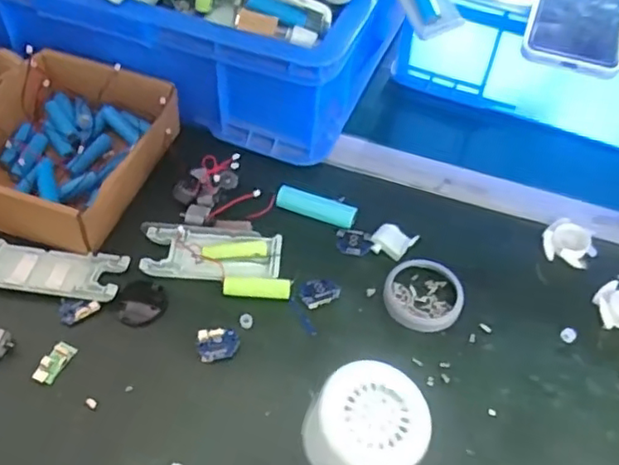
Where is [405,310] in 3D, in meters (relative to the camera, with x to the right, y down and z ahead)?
(0.071, 0.058, 0.481)

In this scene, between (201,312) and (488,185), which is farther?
(488,185)

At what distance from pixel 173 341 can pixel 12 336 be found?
4.49 inches

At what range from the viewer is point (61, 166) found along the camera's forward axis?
545mm

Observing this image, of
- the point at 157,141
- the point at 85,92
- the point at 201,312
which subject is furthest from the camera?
the point at 85,92

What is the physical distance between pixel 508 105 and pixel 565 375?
0.275 metres

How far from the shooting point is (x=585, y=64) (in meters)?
0.487

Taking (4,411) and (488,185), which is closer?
(4,411)

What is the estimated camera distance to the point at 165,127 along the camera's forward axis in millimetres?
543

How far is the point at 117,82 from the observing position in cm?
55.3

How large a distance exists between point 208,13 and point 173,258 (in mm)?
201

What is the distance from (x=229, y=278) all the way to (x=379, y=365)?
0.167 meters

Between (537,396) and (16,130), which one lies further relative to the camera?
(16,130)

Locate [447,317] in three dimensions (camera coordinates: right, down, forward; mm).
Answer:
(102, 63, 479)

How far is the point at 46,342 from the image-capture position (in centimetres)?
45.2

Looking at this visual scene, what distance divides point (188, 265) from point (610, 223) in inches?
13.73

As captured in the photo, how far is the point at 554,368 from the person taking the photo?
18.20 inches

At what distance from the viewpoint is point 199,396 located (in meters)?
0.434

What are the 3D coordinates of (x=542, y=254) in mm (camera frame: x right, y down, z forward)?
(186, 18, 519)

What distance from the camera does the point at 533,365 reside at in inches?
18.20

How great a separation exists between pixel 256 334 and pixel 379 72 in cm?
31.4

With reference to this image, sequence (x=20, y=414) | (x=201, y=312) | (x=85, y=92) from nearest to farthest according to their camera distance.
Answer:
1. (x=20, y=414)
2. (x=201, y=312)
3. (x=85, y=92)

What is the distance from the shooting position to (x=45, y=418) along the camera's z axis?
41.6cm
